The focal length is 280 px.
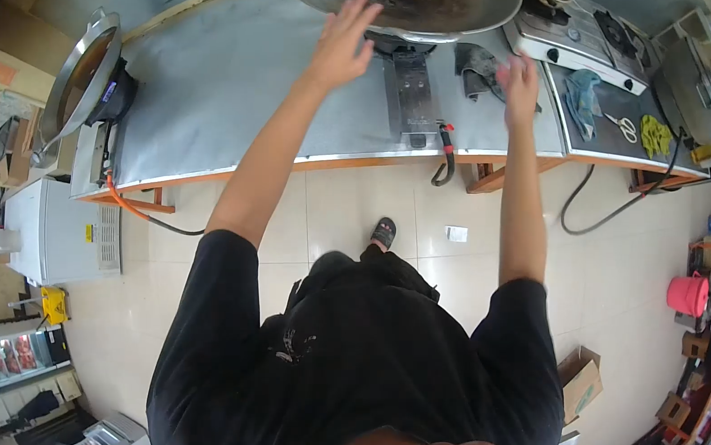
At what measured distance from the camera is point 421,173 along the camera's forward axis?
143.8 centimetres

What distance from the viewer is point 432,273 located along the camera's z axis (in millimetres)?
1519

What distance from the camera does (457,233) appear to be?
1.45 meters

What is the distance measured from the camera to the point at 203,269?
0.27 m

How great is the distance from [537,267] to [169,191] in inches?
79.93

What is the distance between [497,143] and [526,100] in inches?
12.38

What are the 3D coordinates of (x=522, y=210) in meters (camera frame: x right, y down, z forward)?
(0.261, -0.017, 0.378)

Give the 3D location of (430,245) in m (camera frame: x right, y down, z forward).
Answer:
(0.402, 0.122, 1.461)

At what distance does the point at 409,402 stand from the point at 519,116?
0.44 m

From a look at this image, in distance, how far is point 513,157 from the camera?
1.305ft

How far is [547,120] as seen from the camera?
0.62 meters

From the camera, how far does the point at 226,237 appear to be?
0.987 feet

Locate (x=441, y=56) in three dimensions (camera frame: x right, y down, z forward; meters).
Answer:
(0.253, -0.485, 0.684)

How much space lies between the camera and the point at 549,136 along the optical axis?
625 millimetres

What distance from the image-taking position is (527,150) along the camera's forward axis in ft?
1.24
